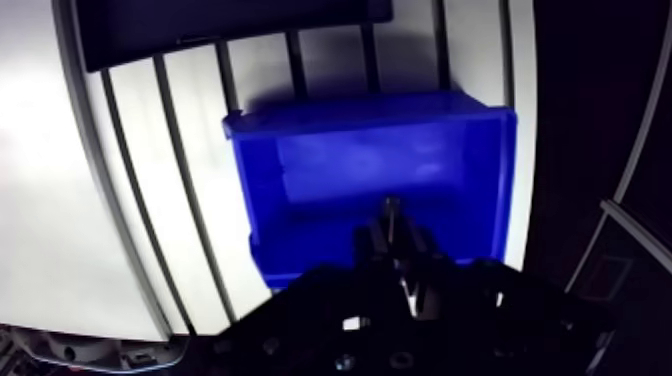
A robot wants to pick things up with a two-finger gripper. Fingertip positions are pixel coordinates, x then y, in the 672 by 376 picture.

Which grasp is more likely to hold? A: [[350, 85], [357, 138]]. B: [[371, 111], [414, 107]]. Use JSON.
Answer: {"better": "A", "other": "too_narrow"}

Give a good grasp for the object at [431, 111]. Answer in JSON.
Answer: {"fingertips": [[358, 88], [362, 135]]}

